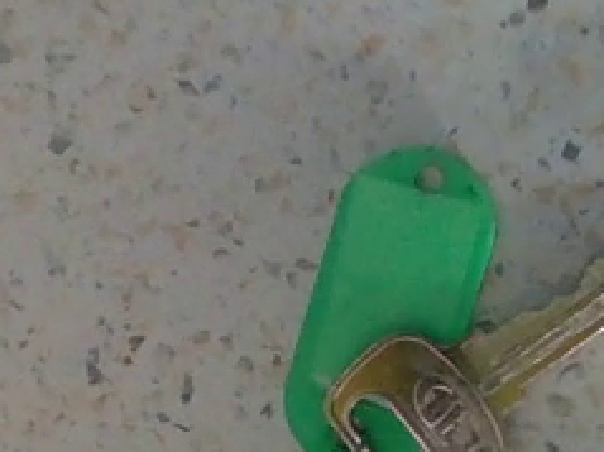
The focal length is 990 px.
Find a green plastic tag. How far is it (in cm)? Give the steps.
Location: (418, 223)
Edges: (313, 286), (466, 332)
Size in the image = √((466 − 313)² + (332 − 286)²) = 160 px
Actual size ≈ 2.2 cm
Distance from the camera = focal length × actual size / size in the image = 990 × 2.2 / 160 = 13.6 cm
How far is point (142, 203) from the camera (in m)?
0.152
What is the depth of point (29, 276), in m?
0.159
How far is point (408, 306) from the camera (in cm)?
13.8
